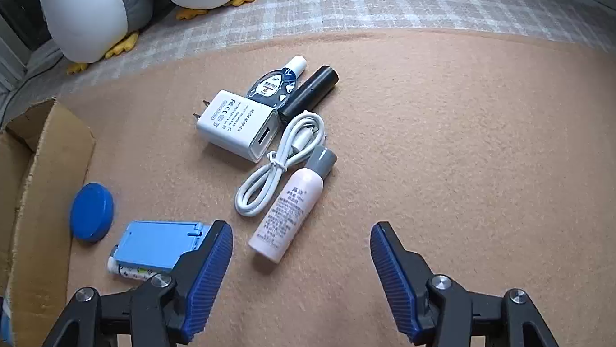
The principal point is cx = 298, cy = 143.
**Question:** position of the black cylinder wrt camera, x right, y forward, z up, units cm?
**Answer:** [0.4, 18.8, 3.8]

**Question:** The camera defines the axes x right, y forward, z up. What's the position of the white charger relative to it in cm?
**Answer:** [-3.6, 17.3, 1.7]

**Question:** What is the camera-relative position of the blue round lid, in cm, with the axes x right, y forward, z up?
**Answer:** [-16.7, 17.5, -4.5]

